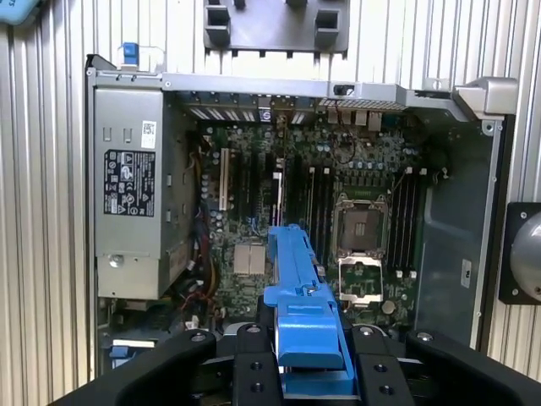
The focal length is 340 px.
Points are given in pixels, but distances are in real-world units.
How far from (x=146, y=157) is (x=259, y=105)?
0.428 ft

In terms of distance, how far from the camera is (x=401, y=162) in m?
0.475

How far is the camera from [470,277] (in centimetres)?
36.0

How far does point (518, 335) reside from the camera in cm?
53.1

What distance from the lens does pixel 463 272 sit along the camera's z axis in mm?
376

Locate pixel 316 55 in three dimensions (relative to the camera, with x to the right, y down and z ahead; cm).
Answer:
(6.7, -21.9, 48.0)

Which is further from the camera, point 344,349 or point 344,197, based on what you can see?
point 344,197

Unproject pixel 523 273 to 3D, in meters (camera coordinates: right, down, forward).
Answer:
(0.379, 0.098, 0.494)

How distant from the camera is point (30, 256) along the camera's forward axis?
1.695ft

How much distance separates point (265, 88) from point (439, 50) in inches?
12.50

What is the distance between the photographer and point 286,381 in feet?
0.335

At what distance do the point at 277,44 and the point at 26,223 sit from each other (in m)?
0.466

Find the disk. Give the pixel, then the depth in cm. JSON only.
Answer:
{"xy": [298, 288], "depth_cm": 14.9}

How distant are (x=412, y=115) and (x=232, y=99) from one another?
0.247 metres

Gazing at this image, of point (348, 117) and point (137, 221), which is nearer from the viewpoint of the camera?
point (137, 221)

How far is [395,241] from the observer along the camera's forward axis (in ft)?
1.596

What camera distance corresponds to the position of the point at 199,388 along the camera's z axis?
10.7 cm

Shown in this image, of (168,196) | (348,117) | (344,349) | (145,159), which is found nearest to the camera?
(344,349)
